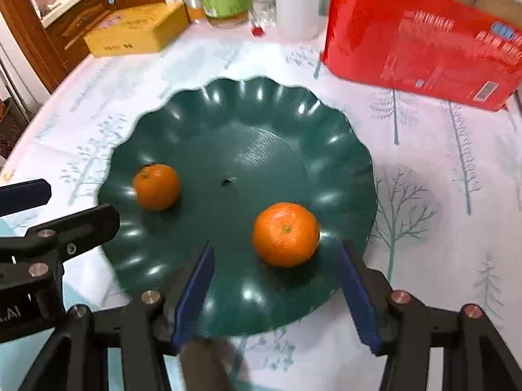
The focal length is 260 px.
If the red pack were slid straight toward the large orange at pixel [286, 231], would it move right or left across the image? Answer in JSON.
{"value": "left"}
Someone behind the camera is looking at the large orange at pixel [286, 231]. Which way should they turn their head to see the red pack, right or left? Answer in JSON.
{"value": "right"}
Which is nearer to bumping into the bottom border of the picture: the large orange at pixel [286, 231] or the red pack? Answer in JSON.
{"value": "the large orange"}
